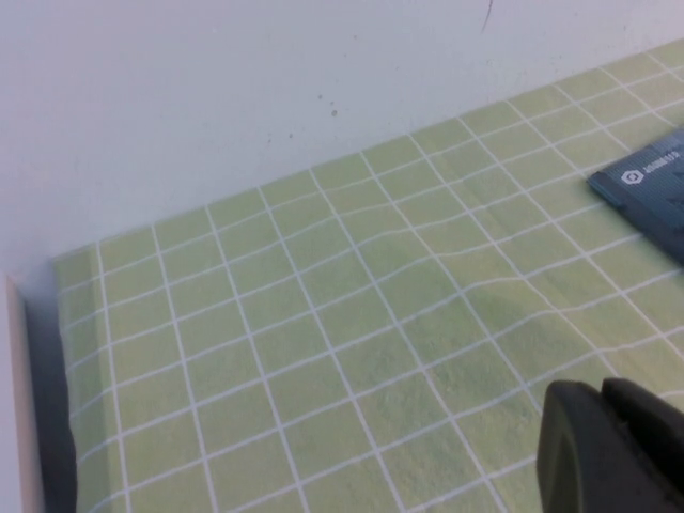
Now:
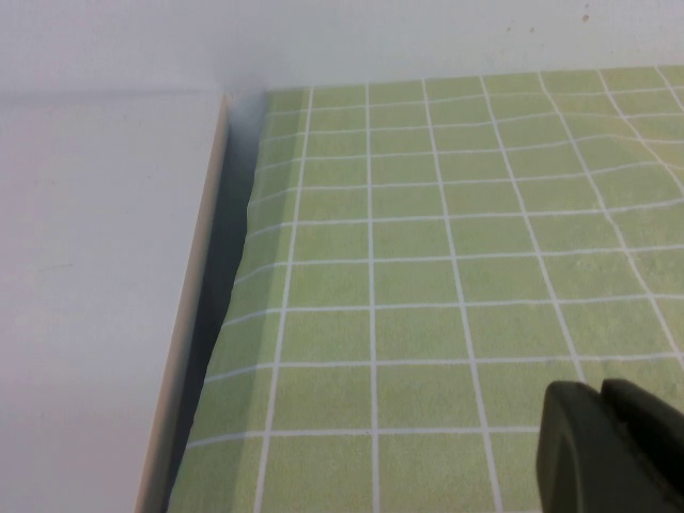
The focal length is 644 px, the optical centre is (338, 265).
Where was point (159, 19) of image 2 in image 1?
out of view
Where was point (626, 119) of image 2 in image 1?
[396, 205]
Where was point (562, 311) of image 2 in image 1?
[384, 461]
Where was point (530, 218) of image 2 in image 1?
[337, 355]
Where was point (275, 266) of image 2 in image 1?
[112, 499]
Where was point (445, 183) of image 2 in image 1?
[254, 334]
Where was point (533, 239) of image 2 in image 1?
[345, 380]
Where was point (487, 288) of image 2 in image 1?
[317, 454]
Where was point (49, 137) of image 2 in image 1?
out of view
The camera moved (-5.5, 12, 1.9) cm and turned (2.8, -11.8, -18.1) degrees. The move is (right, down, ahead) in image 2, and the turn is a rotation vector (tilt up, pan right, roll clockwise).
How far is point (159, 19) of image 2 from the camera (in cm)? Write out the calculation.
Same point in image 1: out of view, so can't triangulate
Estimated depth ~ 53.5 cm
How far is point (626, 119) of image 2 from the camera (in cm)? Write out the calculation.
Same point in image 1: (396, 205)
Lens distortion: small
Without the rotation = (396, 205) rotated by (-2.8, 11.8, 18.1) degrees = (543, 278)
Parallax in y = 278 - 119 = 159 px
Pixels from centre = 278 - 265 = 13 px
Depth = (focal length * move down - pixels from centre * move ahead) / parallax = (644 * 12 - 13 * 1.9) / 159 = (7728 - 24.7) / 159 = 7703.3 / 159 = 48.4 cm
